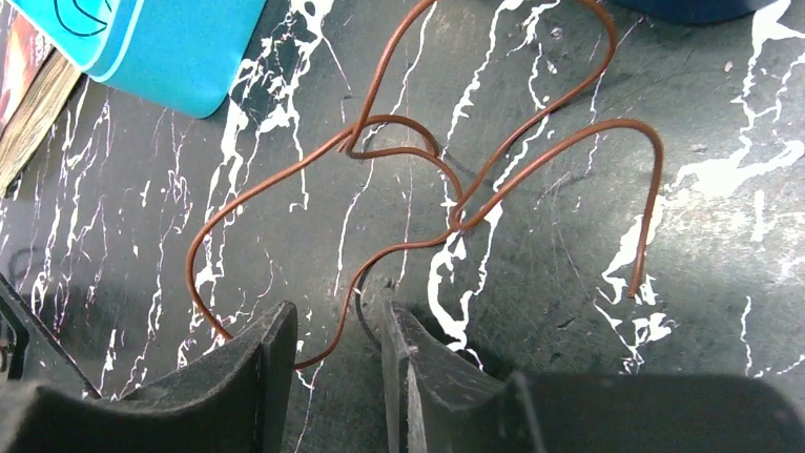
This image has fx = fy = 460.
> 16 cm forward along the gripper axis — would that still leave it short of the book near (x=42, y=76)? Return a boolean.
True
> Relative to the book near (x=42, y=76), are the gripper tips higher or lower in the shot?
Lower
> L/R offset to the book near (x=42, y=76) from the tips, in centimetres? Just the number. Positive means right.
-22.8
